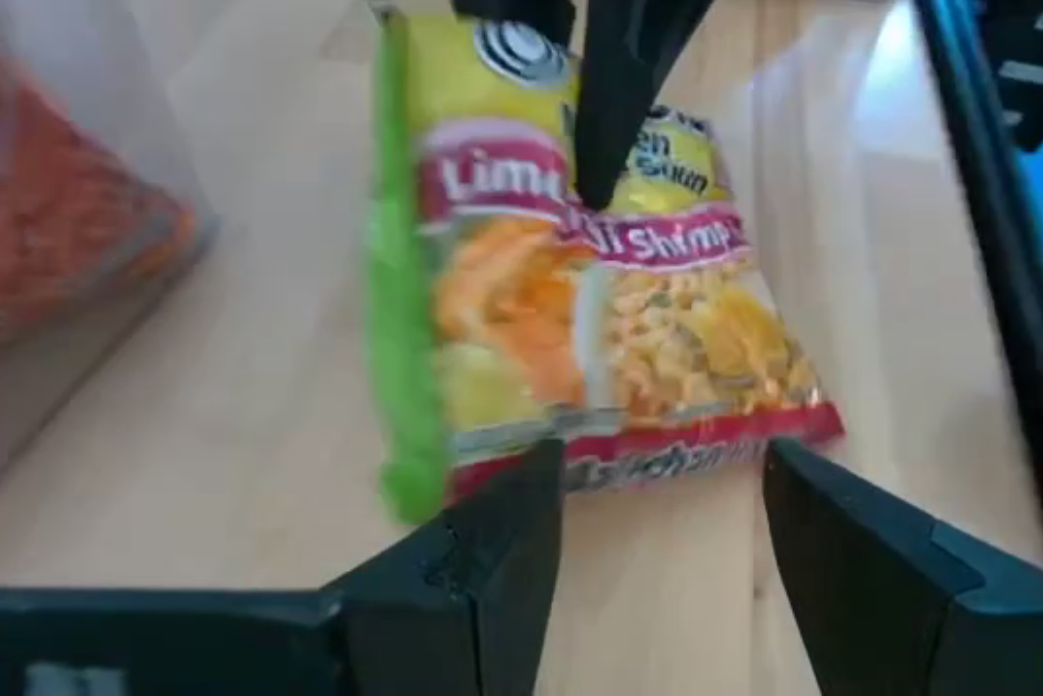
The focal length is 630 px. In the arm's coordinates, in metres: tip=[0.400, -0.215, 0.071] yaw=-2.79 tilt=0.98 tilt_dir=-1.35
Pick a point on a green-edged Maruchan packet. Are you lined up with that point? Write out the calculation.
Green-edged Maruchan packet: pixel (573, 323)
Going straight down, the gripper lands at: (588, 590)
Error right in the picture: about -0.015 m
Error up in the picture: about 0.037 m
Picture right, in the arm's axes = (cos(yaw), sin(yaw)) = (cos(-2.79), sin(-2.79)) = (-0.939, -0.344)
Picture up, in the arm's axes = (-sin(yaw), cos(yaw)) = (0.344, -0.939)
Move = error right * picture right + error up * picture up = -0.015 * (-0.939, -0.344) + 0.037 * (0.344, -0.939) = (0.027, -0.030) m
New position = tip + move = (0.400, -0.215) + (0.027, -0.030) = (0.427, -0.245) m
Length of the move = sqrt(0.027^2 + (-0.030)^2) = 0.040 m
Lined up (within 0.02 m)? 0.040 >= 0.02, so no
